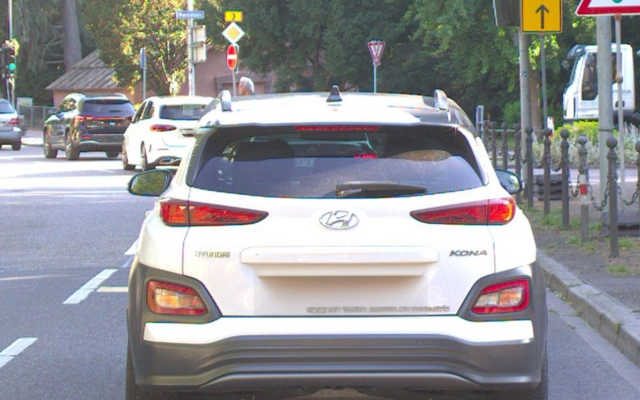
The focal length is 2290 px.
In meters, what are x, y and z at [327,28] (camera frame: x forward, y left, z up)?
(69.33, -0.21, 5.15)

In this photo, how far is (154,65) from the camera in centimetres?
7754

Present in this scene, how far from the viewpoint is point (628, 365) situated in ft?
44.0

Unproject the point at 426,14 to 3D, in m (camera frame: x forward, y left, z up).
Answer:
(68.74, -3.20, 5.54)

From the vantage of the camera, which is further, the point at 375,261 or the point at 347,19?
the point at 347,19

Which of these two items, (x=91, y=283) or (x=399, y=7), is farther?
(x=399, y=7)

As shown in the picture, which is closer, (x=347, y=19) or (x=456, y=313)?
(x=456, y=313)

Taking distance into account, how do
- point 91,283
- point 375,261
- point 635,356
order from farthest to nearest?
1. point 91,283
2. point 635,356
3. point 375,261

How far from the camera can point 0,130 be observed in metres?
68.7

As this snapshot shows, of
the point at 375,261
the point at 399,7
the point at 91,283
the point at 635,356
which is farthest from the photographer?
the point at 399,7

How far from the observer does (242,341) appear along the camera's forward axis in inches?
366

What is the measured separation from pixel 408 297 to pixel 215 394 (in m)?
0.87

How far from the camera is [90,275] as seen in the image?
20001mm

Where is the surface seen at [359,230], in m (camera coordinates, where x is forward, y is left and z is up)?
(9.33, -0.16, -0.12)

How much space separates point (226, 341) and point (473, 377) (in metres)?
1.01

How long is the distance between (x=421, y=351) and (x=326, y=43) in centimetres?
6227

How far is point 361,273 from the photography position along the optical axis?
9.31 m

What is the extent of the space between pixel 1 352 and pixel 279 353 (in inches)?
204

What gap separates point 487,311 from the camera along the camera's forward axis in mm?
9377

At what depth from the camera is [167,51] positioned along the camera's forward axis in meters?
78.0

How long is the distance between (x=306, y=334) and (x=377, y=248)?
1.46ft

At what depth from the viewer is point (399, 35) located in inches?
2711

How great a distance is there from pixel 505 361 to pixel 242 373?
107 cm
